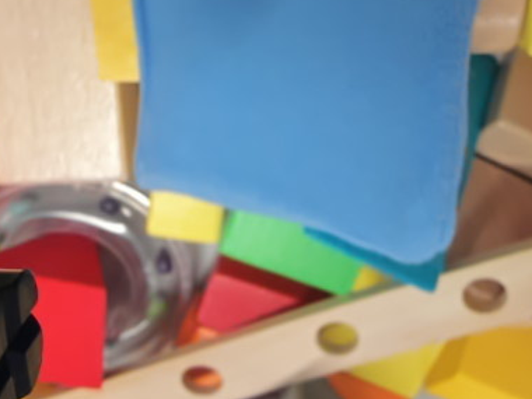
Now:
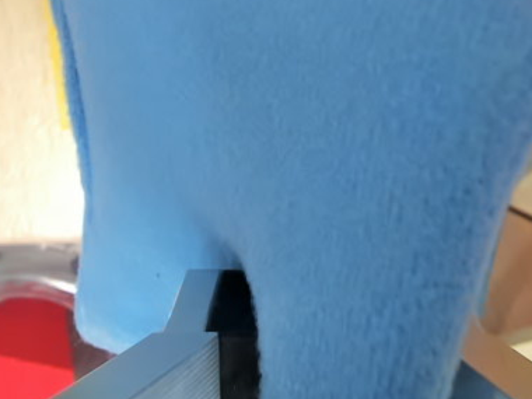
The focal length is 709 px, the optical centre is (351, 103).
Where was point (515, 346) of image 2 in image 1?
[479, 263]
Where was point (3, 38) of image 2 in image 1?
[49, 4]
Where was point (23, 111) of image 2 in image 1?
[64, 66]
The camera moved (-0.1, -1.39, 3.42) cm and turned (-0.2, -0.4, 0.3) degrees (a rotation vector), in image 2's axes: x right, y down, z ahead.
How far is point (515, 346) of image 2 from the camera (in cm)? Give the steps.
Match in image 1: (479, 263)
Lens distortion: small
With the camera's turn undone = (479, 263) rotated by (0.2, 0.4, -0.3) degrees = (485, 260)
Parallax in y = 260 − 346 = -86 px
Pixels from centre = 260 − 103 = 157 px
Depth = (focal length × move down − pixels from centre × move ahead) / parallax = (709 × (-1.39) − 157 × 3.42) / (-86) = (-985.51 − 536.94) / (-86) = -1522.45 / (-86) = 17.7 cm
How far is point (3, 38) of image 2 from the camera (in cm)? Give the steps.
Match in image 1: (49, 4)
Lens distortion: small
With the camera's turn undone = (49, 4) rotated by (0.2, 0.4, -0.3) degrees = (54, 3)
Parallax in x = 54 − 3 = 51 px
Pixels from centre = 54 − 351 = -297 px
Depth = (focal length × move right − pixels from centre × move ahead) / parallax = (709 × (-0.1) − (-297) × 3.42) / 51 = (-70.9 − (-1015.74)) / 51 = 944.84 / 51 = 18.5 cm
